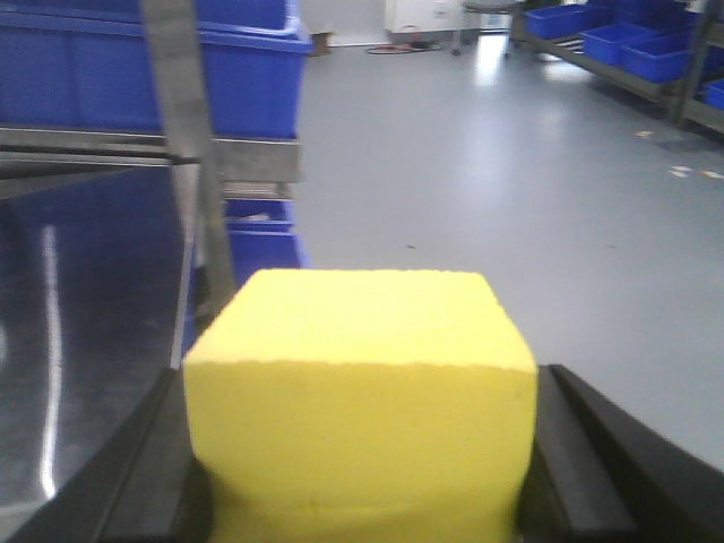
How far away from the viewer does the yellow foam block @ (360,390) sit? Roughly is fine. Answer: Roughly 8 centimetres
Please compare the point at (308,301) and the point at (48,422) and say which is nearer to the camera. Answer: The point at (308,301)
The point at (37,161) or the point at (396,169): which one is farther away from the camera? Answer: The point at (396,169)
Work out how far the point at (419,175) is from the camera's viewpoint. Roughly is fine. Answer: Roughly 255 centimetres
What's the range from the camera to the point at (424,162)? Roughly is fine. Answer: Roughly 271 centimetres
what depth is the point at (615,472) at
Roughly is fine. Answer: Roughly 8 centimetres
